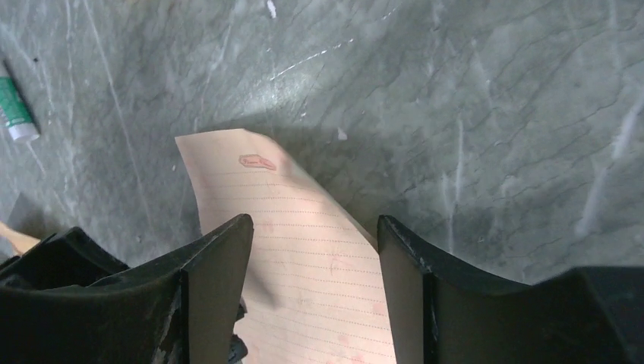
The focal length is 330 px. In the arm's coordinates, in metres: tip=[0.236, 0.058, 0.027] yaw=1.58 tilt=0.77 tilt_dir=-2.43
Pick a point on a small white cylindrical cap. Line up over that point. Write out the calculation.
Small white cylindrical cap: pixel (23, 132)
Where the gripper would land: (336, 208)
Gap right in the picture ≈ -0.333 m
Gap up in the picture ≈ 0.013 m
Picture right, in the arm's axes = (cos(yaw), sin(yaw)) = (cos(1.58), sin(1.58)) = (-0.009, 1.000)
Picture up, in the arm's axes = (-sin(yaw), cos(yaw)) = (-1.000, -0.009)
Move = gap right × picture right + gap up × picture up = -0.333 × (-0.009, 1.000) + 0.013 × (-1.000, -0.009) = (-0.010, -0.333) m
Target = tip + move = (0.236, 0.058) + (-0.010, -0.333) = (0.226, -0.275) m
Length of the move = √((-0.010)² + (-0.333)²) = 0.333 m
Lined up before the move (within 0.02 m)? 0.333 ≥ 0.02, so no
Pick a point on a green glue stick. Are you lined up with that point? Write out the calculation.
Green glue stick: pixel (14, 114)
Where the gripper would land: (336, 208)
Gap right in the picture ≈ -0.339 m
Gap up in the picture ≈ 0.030 m
Picture right, in the arm's axes = (cos(yaw), sin(yaw)) = (cos(1.58), sin(1.58)) = (-0.009, 1.000)
Picture up, in the arm's axes = (-sin(yaw), cos(yaw)) = (-1.000, -0.009)
Move = gap right × picture right + gap up × picture up = -0.339 × (-0.009, 1.000) + 0.030 × (-1.000, -0.009) = (-0.027, -0.339) m
Target = tip + move = (0.236, 0.058) + (-0.027, -0.339) = (0.209, -0.281) m
Length of the move = √((-0.027)² + (-0.339)²) = 0.340 m
Lined up (within 0.02 m)? 0.340 ≥ 0.02, so no
